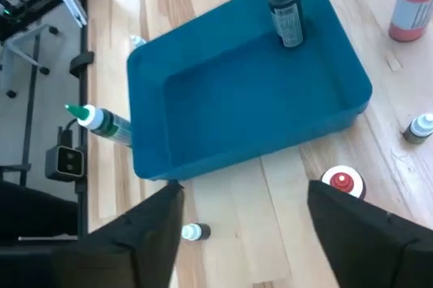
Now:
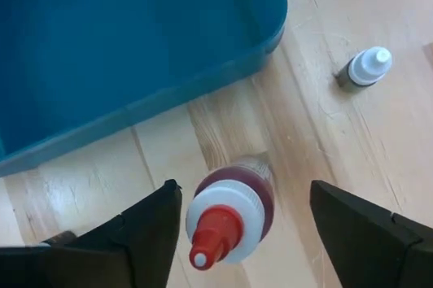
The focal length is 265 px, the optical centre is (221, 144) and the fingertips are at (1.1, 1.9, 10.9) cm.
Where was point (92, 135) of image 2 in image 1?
[231, 160]
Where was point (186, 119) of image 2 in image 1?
[297, 154]
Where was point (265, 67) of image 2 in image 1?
[352, 125]
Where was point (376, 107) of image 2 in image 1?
out of view
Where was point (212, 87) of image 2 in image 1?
[315, 135]
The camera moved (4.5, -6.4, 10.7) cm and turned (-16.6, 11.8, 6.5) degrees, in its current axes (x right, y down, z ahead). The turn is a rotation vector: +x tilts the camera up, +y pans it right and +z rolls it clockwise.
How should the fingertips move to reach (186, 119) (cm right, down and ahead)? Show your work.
In image 1: (297, 154)
Lens distortion: small
Without the rotation = (297, 154) rotated by (16.6, -11.8, -6.5) degrees = (238, 71)
Shift in x = 238 − 186 = 52 px
Pixels from centre = 238 − 221 = 17 px
Depth = (focal length × move right − pixels from centre × move ahead) / shift = (265 × 4.5 − 17 × 10.7) / 52 = (1192.5 − 181.9) / 52 = 1010.6 / 52 = 19.4 cm
Right of the camera = (x − centre x) × depth / focal length = (186 − 221) × 19.4 / 265 = -2.6 cm
Down from the camera = (y − centre y) × depth / focal length = (119 − 144) × 19.4 / 265 = -1.8 cm
From the fingertips = (right, down, depth) − fingertips = (-2.6, -1.8, 19.4) − (1.1, 1.9, 10.9) = (-3.7, -3.7, 8.5) cm
Is that point where the fingertips would close? no
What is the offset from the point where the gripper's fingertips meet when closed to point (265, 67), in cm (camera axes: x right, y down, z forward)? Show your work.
In image 1: (352, 125)
Lens distortion: small
Without the rotation = (352, 125) rotated by (16.6, -11.8, -6.5) degrees = (289, 36)
Shift in y = 36 − 67 = -31 px
Pixels from centre = 36 − 144 = -108 px
Depth = (focal length × move down − pixels from centre × move ahead) / shift = (265 × (-6.4) − (-108) × 10.7) / (-31) = (-1696 − (-1155.6)) / (-31) = -540.4 / (-31) = 17.4 cm
Right of the camera = (x − centre x) × depth / focal length = (265 − 221) × 17.4 / 265 = 2.9 cm
Down from the camera = (y − centre y) × depth / focal length = (67 − 144) × 17.4 / 265 = -5.1 cm
From the fingertips = (right, down, depth) − fingertips = (2.9, -5.1, 17.4) − (1.1, 1.9, 10.9) = (1.8, -7.0, 6.5) cm
Is that point where the fingertips would close? no
